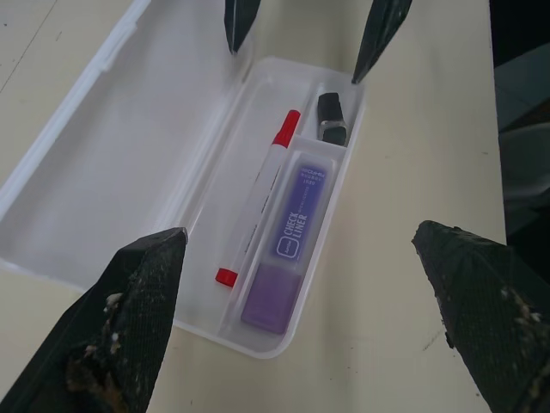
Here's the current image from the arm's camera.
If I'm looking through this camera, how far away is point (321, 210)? 9 inches
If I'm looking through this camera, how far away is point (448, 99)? 10 inches
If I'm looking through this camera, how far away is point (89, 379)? 2 inches
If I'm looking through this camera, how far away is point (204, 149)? 10 inches
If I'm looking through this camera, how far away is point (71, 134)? 6 inches
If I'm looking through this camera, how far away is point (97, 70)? 6 inches
